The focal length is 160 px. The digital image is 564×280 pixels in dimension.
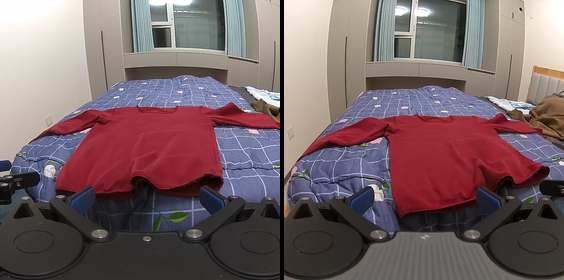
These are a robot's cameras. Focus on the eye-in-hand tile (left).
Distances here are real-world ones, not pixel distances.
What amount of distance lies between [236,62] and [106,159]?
2.133 metres

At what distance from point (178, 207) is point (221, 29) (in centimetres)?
305.5

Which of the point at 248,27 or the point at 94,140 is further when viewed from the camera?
the point at 248,27

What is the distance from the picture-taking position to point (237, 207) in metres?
0.066

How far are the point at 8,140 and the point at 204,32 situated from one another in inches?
120.54

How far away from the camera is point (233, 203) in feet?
0.235

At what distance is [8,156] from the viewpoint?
0.993 metres

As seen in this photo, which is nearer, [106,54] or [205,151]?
[205,151]

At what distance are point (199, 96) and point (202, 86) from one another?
35.1 cm

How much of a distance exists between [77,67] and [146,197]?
2088mm

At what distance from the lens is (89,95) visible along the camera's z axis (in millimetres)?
2237

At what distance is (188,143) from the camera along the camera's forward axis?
0.381m

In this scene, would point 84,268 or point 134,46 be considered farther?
point 134,46

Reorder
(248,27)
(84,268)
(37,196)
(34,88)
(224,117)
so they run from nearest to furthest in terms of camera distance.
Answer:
1. (84,268)
2. (37,196)
3. (224,117)
4. (34,88)
5. (248,27)

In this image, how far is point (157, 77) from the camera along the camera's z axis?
2.118 metres

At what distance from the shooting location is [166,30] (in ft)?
7.230

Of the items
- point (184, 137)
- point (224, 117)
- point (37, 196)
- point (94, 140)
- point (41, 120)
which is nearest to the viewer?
point (37, 196)

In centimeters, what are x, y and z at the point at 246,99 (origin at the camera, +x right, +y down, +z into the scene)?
(78.0, -31.6, 97.7)

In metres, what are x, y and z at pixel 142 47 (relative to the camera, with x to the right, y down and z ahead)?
(0.024, -1.426, 2.207)

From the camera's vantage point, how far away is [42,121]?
1378 millimetres

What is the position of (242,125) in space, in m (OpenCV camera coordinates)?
(0.359, -0.056, 0.486)

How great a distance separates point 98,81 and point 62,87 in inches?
25.80

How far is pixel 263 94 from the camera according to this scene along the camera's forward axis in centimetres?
103.5
